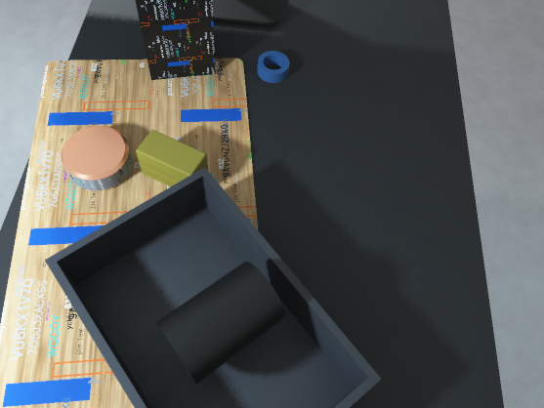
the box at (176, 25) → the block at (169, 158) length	0.191 metres
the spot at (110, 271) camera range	0.568 metres
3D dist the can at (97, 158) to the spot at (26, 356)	0.246 metres
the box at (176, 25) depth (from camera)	0.646 metres
